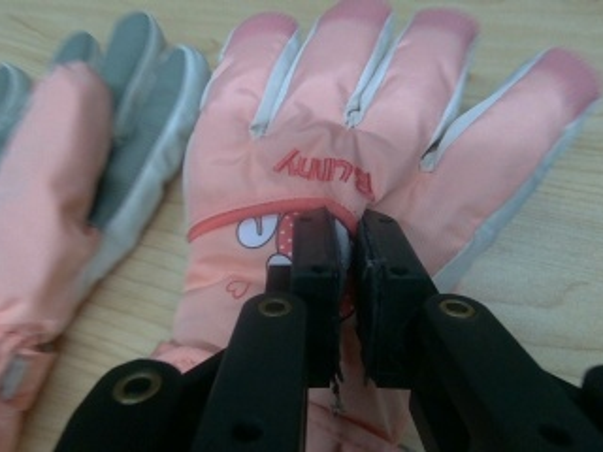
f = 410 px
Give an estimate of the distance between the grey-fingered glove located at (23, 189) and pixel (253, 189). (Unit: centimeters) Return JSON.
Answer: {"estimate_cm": 8.4}
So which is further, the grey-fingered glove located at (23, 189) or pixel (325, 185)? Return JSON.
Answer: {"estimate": "grey-fingered glove located at (23, 189)"}
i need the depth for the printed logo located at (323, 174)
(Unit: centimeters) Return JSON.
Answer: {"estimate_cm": 12.4}
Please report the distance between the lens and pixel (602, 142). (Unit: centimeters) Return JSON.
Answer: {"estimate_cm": 18.3}
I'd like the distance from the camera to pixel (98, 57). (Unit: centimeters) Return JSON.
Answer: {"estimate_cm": 19.7}
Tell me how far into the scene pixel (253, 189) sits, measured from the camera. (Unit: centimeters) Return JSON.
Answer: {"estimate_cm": 12.9}
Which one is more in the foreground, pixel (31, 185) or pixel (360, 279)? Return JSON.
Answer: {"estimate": "pixel (360, 279)"}
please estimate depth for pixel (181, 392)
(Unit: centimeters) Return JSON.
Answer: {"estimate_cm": 5.7}
